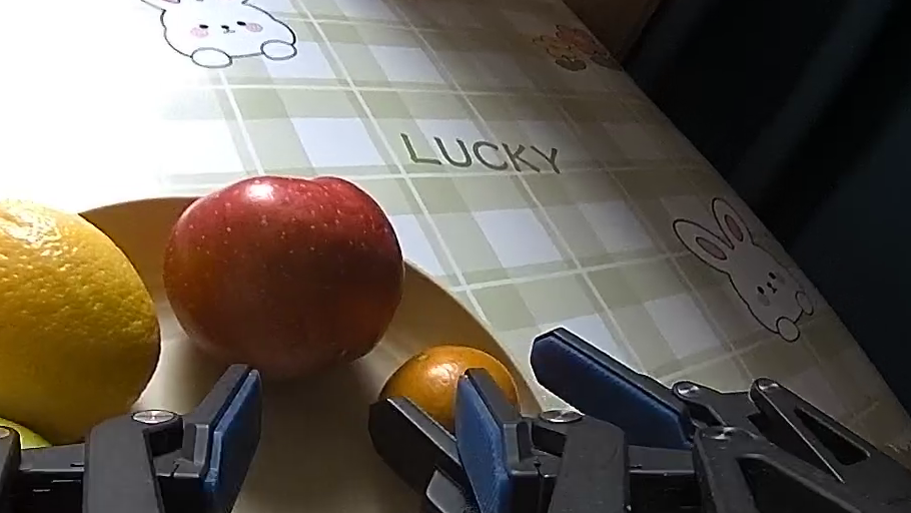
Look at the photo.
[request] If the arm is centered on the red apple and needs to be centered on the small orange at pixel (432,373), does it move right or left in the camera view?
[reply] right
[request] Which side of the image has the yellow fruit at pixel (44,315) in it, right or left?
[reply] left
[request] Suppose the red apple leans over sideways onto the small orange at pixel (432,373). Which side of the red apple should be propped, right or left, camera's view?
[reply] right
